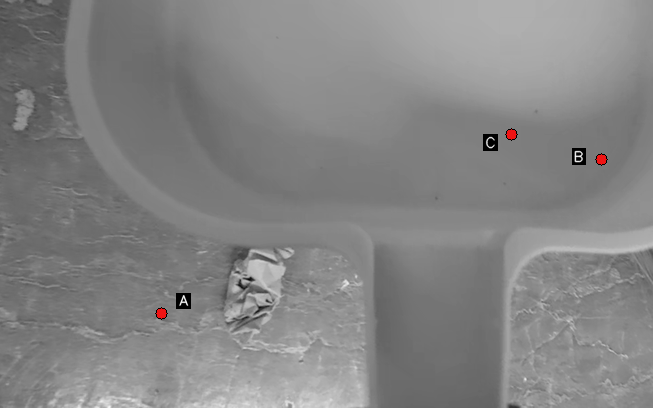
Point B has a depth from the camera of 0.107 m.
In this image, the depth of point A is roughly 0.240 m.
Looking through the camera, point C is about 0.112 m away.
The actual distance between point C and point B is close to 0.025 m.
